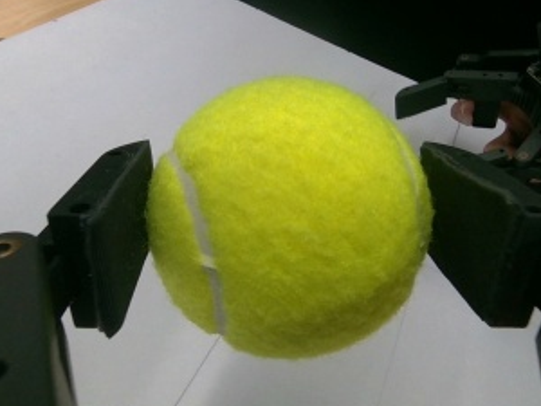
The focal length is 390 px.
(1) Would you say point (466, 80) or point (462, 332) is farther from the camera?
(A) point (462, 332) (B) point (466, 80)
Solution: B
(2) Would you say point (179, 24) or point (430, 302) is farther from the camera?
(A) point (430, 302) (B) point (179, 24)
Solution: B
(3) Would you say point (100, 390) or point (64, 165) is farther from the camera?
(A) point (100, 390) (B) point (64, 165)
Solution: B
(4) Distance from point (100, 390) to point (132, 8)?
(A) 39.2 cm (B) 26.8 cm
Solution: A
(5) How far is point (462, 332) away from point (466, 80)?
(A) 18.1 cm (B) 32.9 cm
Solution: A
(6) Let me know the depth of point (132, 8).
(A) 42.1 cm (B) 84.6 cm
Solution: A
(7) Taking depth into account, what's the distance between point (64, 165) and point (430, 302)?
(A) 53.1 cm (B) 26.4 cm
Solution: B
